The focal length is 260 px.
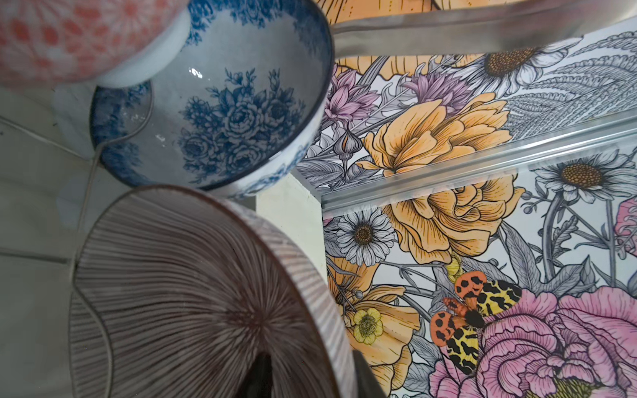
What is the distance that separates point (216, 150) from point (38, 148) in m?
0.08

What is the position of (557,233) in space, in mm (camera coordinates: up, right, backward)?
(-54, 381, -423)

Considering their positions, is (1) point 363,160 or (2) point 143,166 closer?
(2) point 143,166

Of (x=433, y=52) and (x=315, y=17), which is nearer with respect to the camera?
(x=315, y=17)

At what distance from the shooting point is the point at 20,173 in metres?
0.11

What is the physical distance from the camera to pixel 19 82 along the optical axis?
2.56 inches

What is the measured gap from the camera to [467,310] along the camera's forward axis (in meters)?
0.43

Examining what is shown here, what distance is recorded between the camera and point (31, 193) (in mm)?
113

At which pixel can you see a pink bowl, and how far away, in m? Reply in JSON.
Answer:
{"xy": [48, 22], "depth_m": 0.054}

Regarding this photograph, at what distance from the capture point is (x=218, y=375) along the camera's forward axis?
10.7 centimetres

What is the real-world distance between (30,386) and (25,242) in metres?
0.06

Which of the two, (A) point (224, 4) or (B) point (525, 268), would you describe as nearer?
(A) point (224, 4)

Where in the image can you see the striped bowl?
[188, 314]

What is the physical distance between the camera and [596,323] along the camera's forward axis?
0.37 metres

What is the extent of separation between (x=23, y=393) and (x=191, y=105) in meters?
0.15

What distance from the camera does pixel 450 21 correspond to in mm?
149

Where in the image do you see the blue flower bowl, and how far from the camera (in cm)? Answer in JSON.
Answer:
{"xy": [227, 107], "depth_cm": 16.9}

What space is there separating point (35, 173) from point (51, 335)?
70 mm

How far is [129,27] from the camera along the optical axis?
0.222 feet

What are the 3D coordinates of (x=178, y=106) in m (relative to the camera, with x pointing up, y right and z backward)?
(0.052, -0.086, -0.158)
